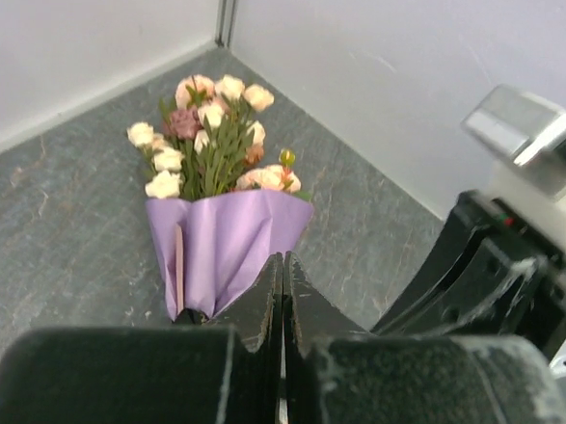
If you stretched a string from the spot at (472, 297) straight to the spot at (56, 11), how long would it be?
[a] 64.5 centimetres
[b] 298.4 centimetres
[c] 138.7 centimetres
Answer:
a
Could you estimate how far the spot at (524, 15) is from the camera?
[a] 91.1 centimetres
[b] 28.4 centimetres
[c] 50.9 centimetres
Answer:
c
From where the camera stands, is the spot at (88, 5) or the spot at (472, 297) closer?
[a] the spot at (472, 297)
[b] the spot at (88, 5)
Answer:
a
please estimate depth for the spot at (396, 157)
[a] 21.2 centimetres
[b] 77.3 centimetres
[c] 40.5 centimetres
[d] 147.4 centimetres
Answer:
b
Find the depth of the spot at (122, 177).
[a] 199.7 centimetres
[b] 34.2 centimetres
[c] 61.6 centimetres
[d] 110.9 centimetres
Answer:
c
Which is the more distant of the spot at (56, 11) and the spot at (520, 99)?
[a] the spot at (520, 99)
[b] the spot at (56, 11)
Answer:
b
